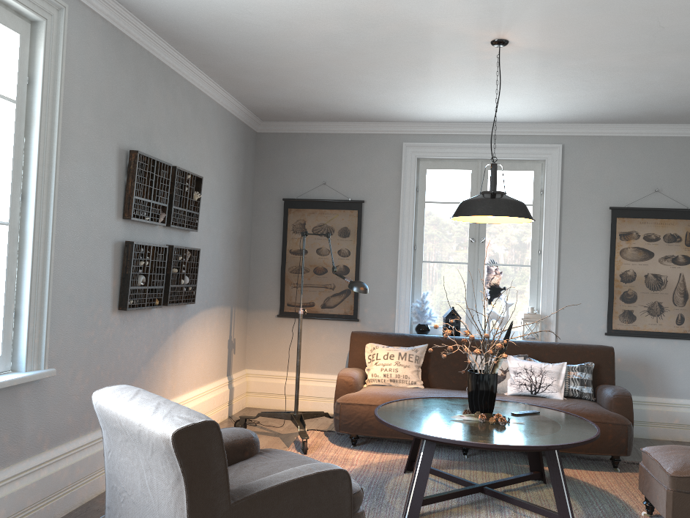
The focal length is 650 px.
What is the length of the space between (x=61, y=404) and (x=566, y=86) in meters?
3.91

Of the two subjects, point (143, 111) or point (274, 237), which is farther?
point (274, 237)

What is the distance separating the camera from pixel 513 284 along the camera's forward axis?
5.92 meters

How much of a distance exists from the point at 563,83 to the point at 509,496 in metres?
2.84

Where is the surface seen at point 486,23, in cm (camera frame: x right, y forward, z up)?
(79, 363, 132)

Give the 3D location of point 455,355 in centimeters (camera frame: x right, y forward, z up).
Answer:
(91, 532, -79)

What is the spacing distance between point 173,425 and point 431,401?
8.06 ft

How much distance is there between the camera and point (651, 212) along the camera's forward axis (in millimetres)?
5649

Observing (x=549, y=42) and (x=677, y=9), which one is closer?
(x=677, y=9)

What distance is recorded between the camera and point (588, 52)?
399 centimetres

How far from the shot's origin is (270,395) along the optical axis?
6185mm

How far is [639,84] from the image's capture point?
457cm

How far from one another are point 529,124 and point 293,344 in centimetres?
298

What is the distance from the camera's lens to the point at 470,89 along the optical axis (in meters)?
4.89

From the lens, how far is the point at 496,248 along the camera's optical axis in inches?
234

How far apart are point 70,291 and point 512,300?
153 inches

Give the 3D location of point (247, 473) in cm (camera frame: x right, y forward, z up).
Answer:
(-42, 281, -93)

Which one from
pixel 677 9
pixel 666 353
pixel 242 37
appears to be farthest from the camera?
pixel 666 353

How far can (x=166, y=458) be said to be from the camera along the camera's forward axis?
2.15 m

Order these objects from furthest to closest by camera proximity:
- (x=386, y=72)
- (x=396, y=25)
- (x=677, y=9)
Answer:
(x=386, y=72) → (x=396, y=25) → (x=677, y=9)

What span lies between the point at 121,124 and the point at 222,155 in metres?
1.66

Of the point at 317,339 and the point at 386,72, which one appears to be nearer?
the point at 386,72

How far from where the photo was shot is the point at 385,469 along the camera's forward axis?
4.35m
